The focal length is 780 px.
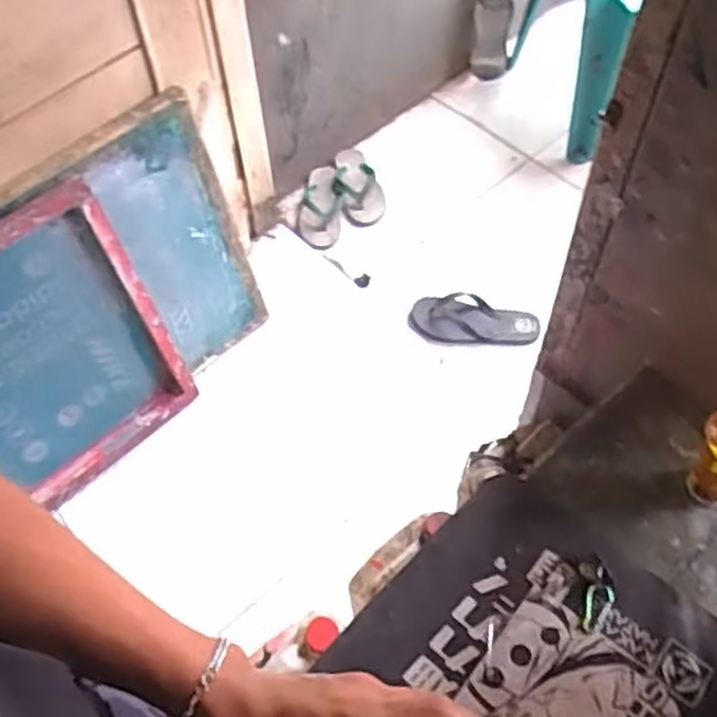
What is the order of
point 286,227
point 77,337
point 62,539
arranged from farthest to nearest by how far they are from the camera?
point 286,227 > point 77,337 > point 62,539

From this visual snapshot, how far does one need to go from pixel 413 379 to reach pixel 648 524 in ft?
3.148

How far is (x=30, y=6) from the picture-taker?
103.8 cm

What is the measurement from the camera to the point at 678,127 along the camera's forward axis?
737mm

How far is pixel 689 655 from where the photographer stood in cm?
75.8

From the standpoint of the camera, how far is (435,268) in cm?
187.7

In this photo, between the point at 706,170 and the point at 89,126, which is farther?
the point at 89,126

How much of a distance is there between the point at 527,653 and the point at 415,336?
1.074 m

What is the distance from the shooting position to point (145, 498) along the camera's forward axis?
1603 mm

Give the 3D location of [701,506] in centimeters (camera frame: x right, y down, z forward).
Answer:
(35.2, 15.0, 83.4)

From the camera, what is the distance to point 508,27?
2028mm

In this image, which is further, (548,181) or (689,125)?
(548,181)

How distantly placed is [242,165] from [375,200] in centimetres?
41.2

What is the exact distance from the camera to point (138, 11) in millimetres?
1206

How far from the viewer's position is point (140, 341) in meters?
1.526

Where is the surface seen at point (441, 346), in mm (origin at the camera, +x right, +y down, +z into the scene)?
(184, -29, 1762)

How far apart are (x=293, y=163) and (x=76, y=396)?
0.849 meters

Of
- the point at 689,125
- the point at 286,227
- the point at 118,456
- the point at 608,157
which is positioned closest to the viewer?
the point at 689,125

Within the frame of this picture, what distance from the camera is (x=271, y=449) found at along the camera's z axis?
170.7 centimetres

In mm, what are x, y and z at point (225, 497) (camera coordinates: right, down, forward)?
(-279, 287, 1638)

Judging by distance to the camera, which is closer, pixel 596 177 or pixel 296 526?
pixel 596 177

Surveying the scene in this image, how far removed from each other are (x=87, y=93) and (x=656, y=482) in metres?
1.015

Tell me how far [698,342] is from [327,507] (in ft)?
3.026
